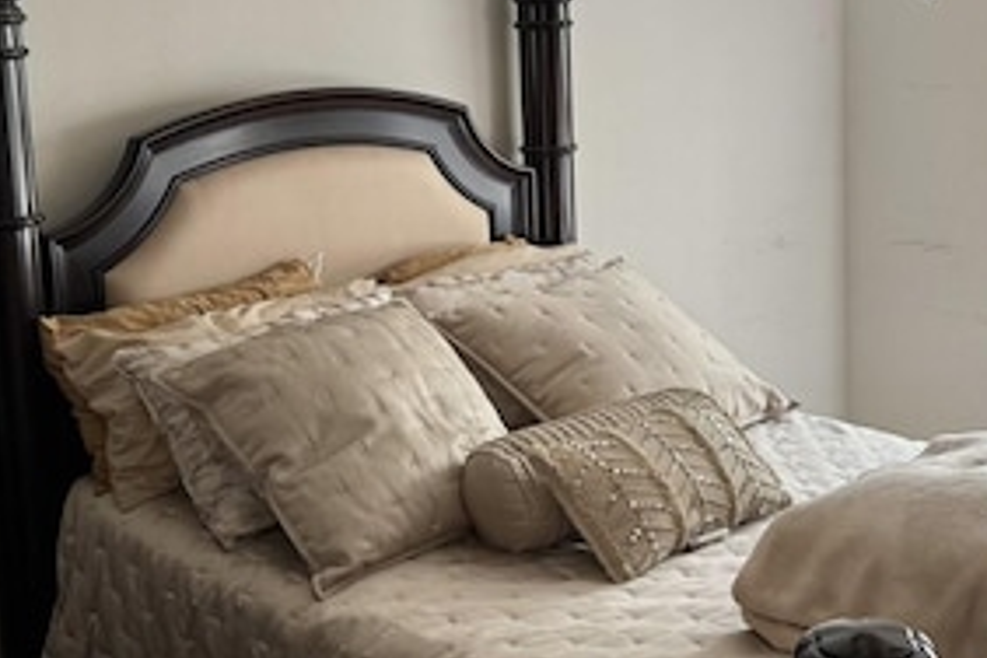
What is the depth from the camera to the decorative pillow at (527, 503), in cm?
260.4
